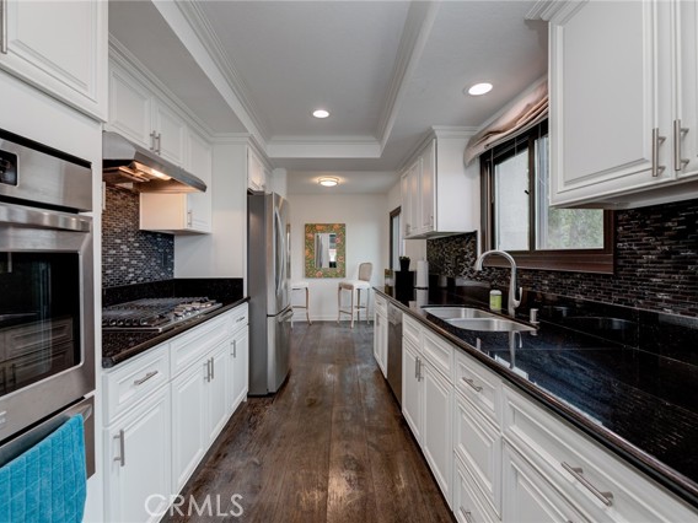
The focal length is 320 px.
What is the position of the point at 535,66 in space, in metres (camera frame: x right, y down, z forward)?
(1.05, -1.10, 1.85)

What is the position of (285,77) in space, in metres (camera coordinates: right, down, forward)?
(-0.46, -1.34, 2.36)

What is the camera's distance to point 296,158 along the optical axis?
3608 millimetres

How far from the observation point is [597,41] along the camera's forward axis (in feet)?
3.67

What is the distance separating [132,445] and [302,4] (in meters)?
2.17

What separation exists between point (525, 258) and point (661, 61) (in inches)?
54.9

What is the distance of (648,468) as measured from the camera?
58 centimetres

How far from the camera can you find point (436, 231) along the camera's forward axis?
112 inches

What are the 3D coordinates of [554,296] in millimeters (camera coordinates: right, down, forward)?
(1138, 194, 1808)

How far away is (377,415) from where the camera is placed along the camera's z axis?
102 inches

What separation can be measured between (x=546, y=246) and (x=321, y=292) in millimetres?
4754

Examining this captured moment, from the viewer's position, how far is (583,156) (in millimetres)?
1201

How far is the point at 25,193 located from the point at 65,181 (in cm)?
13

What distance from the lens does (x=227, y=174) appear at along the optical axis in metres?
2.88

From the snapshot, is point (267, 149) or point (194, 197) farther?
point (267, 149)

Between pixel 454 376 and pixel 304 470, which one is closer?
pixel 454 376

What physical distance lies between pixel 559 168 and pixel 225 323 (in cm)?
218

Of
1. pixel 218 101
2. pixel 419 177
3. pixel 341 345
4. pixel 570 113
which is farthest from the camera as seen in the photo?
pixel 341 345

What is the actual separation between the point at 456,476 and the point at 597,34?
1.82 m

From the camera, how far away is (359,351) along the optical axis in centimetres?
433

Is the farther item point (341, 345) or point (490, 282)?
point (341, 345)

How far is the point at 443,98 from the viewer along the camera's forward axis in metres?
2.22

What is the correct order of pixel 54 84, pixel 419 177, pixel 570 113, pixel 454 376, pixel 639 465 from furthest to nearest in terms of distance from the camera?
pixel 419 177 → pixel 454 376 → pixel 570 113 → pixel 54 84 → pixel 639 465
